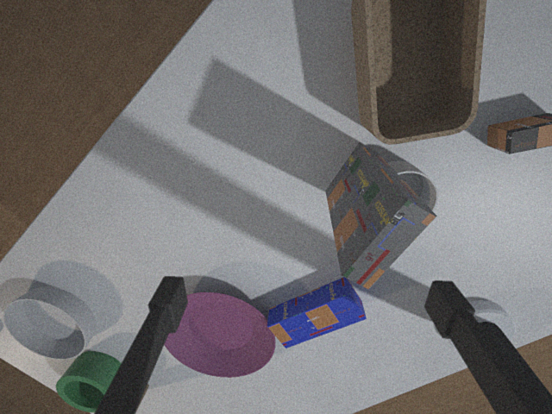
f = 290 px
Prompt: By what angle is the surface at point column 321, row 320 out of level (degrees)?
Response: 0

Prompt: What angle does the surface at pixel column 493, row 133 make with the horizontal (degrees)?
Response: 90

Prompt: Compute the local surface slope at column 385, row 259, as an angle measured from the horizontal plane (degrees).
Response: 0

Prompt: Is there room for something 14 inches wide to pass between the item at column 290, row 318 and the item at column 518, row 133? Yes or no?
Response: no

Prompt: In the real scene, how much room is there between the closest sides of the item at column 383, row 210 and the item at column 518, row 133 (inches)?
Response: 5

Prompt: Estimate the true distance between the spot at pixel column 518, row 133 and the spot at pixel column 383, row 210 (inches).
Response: 8

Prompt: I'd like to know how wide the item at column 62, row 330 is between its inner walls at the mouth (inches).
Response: 5

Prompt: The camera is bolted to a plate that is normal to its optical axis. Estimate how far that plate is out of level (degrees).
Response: 25

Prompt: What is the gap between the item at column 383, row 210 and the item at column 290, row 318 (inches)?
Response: 5

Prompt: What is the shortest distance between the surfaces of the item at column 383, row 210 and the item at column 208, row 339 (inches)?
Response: 8

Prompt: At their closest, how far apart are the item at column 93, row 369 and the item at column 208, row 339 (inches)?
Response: 5

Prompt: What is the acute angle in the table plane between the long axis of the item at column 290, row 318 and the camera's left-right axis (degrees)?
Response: 32

